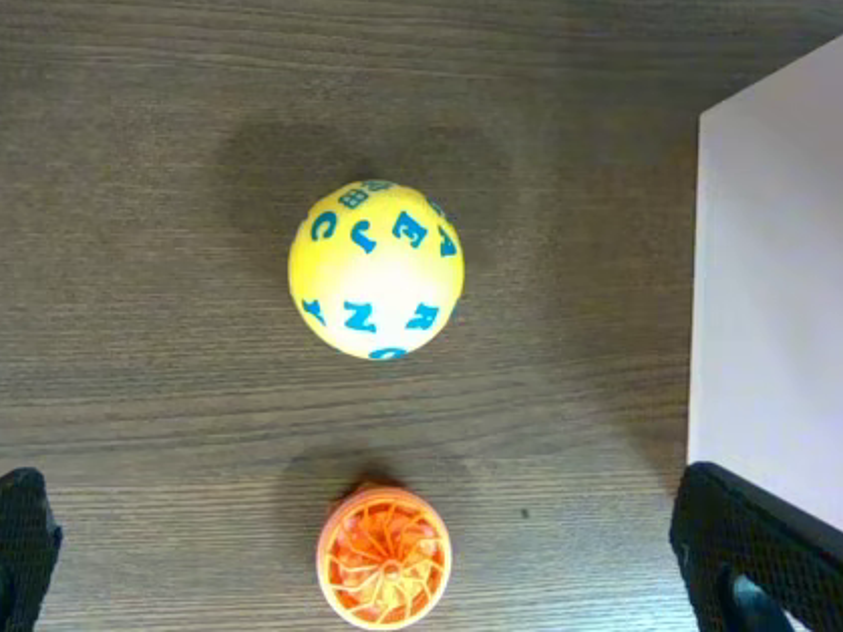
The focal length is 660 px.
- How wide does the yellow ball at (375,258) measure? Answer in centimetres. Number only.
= 6.2
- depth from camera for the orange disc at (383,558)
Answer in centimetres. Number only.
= 24.4
